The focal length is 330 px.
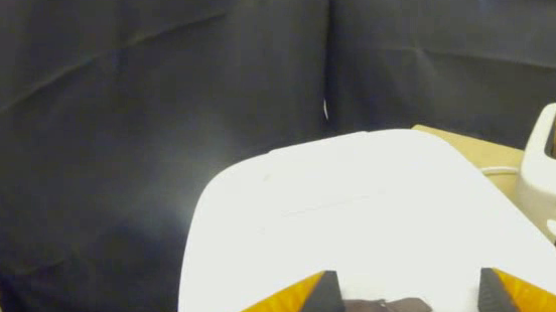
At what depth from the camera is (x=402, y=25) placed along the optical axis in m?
0.63

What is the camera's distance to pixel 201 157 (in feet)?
2.14

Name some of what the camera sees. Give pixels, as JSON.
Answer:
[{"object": "white rice cooker", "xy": [361, 208]}]

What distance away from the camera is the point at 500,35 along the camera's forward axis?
46.0 centimetres

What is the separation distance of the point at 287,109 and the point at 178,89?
26.1 cm

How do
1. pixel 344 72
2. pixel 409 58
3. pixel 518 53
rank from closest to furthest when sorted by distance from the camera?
pixel 518 53
pixel 409 58
pixel 344 72

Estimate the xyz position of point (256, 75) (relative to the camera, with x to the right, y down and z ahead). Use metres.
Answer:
(-0.053, -0.184, 0.655)

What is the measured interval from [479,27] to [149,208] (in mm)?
779

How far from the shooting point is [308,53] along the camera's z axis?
0.72m

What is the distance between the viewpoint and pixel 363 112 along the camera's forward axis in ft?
2.82

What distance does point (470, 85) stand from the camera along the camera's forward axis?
0.56m

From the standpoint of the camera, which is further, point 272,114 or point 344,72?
point 344,72

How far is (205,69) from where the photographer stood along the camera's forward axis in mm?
597

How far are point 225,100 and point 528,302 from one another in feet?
2.03

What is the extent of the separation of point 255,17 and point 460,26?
42.1 cm

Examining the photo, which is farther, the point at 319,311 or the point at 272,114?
the point at 272,114

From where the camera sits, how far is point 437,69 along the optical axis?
61.3 cm

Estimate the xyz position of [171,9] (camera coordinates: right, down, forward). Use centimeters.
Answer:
(-22.3, -28.8, 52.0)
